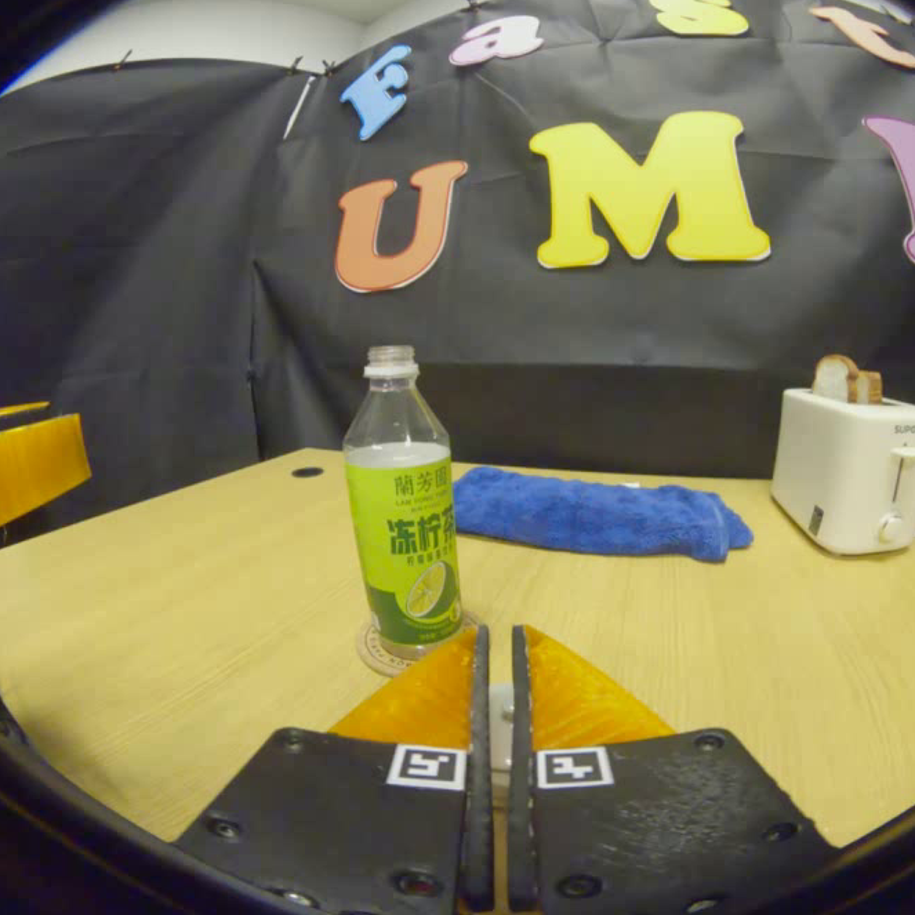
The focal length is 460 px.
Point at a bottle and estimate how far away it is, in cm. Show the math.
Position in the image: (396, 442)
Edges: (350, 506), (451, 499)
Size in pixels = sqrt((451 - 350)^2 + (506 - 499)^2) = 101 px
Actual size: about 5.4 cm
Depth = focal length * actual size / size in pixels = 460 * 5.4 / 101 = 24.6 cm
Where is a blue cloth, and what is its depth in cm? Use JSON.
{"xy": [567, 515], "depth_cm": 47.1}
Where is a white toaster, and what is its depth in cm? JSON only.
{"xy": [856, 446], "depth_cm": 30.9}
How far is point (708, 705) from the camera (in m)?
0.195
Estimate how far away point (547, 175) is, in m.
0.593
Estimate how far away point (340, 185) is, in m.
0.801
